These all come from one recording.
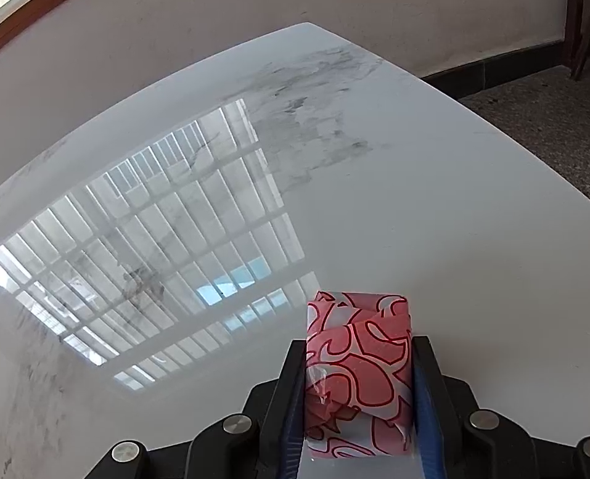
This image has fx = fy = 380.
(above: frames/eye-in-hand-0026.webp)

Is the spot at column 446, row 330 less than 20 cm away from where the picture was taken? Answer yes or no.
yes
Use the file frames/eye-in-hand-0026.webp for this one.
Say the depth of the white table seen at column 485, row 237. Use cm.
14.6
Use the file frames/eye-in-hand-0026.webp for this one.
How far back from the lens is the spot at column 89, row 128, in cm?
42.4
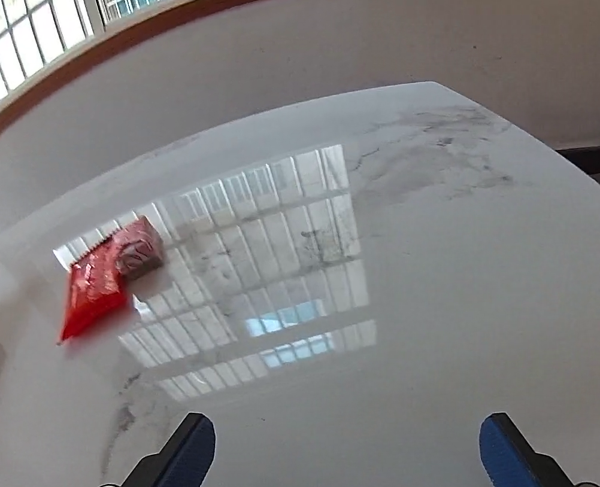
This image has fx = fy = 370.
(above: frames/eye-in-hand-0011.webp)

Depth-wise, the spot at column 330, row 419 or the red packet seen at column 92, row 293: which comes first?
spot at column 330, row 419
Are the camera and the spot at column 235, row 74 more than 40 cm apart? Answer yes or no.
yes
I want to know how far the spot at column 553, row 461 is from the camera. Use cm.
6.3
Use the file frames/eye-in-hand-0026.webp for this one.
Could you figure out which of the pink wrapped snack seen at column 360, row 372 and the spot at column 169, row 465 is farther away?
pink wrapped snack seen at column 360, row 372
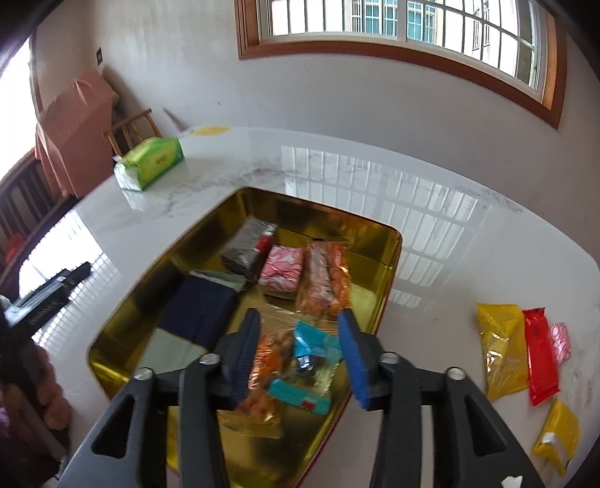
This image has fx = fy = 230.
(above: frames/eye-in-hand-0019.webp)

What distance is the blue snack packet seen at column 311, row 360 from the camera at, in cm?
13.6
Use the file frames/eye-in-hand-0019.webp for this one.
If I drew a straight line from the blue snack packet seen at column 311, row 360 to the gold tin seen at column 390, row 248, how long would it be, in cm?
12.0
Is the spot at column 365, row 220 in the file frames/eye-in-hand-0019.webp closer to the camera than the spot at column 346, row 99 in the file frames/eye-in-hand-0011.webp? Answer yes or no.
yes
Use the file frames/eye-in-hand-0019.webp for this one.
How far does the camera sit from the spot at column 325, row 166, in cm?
37.6
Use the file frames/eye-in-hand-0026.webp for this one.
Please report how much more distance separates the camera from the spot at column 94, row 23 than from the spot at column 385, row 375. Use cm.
69.7
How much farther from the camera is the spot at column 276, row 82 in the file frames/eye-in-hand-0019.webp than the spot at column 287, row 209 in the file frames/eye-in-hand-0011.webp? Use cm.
64.4
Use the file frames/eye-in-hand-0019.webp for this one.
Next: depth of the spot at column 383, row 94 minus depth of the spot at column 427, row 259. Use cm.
53.6
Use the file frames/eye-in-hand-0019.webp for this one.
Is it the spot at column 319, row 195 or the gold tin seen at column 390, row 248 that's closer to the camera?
gold tin seen at column 390, row 248
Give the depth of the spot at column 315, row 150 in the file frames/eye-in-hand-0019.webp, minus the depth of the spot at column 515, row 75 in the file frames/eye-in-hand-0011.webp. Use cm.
-64.2
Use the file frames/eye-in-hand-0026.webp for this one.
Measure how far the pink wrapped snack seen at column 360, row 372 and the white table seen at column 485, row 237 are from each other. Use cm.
9.0
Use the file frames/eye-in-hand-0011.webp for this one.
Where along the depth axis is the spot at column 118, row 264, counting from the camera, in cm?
23.9
